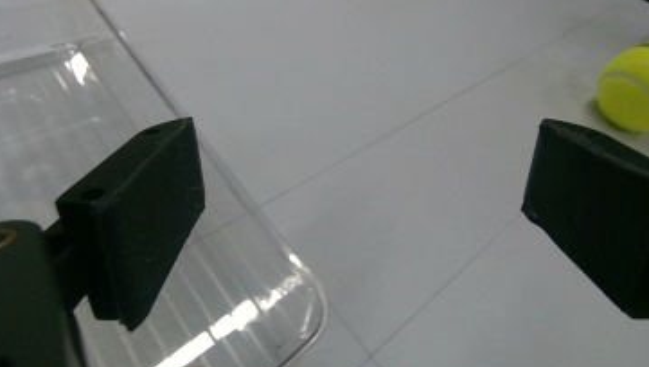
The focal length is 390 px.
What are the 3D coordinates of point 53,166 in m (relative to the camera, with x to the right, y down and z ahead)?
(-0.134, -0.009, 0.197)

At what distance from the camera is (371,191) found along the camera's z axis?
221 mm

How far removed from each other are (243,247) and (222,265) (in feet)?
0.04

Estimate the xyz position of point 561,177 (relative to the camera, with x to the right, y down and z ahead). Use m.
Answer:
(0.053, -0.001, 0.084)

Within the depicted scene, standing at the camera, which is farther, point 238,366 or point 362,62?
point 362,62

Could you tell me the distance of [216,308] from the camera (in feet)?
0.57

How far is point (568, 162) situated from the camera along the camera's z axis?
0.270ft

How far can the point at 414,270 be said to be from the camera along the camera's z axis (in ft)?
0.64

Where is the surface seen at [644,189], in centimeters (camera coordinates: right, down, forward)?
(5.6, 0.1, 6.6)

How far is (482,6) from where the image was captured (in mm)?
386

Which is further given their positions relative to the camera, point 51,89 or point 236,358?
point 51,89

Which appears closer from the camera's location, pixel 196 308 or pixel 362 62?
pixel 196 308

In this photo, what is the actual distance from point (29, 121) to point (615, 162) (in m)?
0.26

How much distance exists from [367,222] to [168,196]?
13.9 centimetres

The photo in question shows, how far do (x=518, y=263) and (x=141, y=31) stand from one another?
0.931ft

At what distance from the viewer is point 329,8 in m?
0.33

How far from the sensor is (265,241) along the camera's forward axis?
0.632 feet

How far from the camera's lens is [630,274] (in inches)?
2.70

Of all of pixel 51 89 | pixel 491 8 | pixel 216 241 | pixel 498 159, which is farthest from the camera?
pixel 491 8

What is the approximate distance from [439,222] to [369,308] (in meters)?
0.07

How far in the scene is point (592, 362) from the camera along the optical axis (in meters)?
0.18

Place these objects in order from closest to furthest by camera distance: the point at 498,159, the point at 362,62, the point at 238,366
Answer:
the point at 238,366 < the point at 498,159 < the point at 362,62

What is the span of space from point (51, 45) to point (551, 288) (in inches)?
12.88
